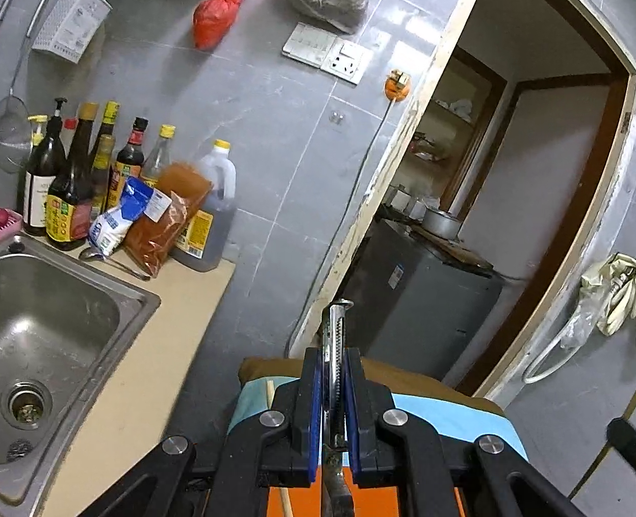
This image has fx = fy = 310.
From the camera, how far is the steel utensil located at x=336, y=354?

roughly 0.111 m

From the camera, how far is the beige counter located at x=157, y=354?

roughly 0.364 m

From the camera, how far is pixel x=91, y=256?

roughly 0.463 m

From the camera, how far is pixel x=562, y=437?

roughly 0.639 m

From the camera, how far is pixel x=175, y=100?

roughly 0.558 m

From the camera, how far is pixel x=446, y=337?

roughly 1.272 m

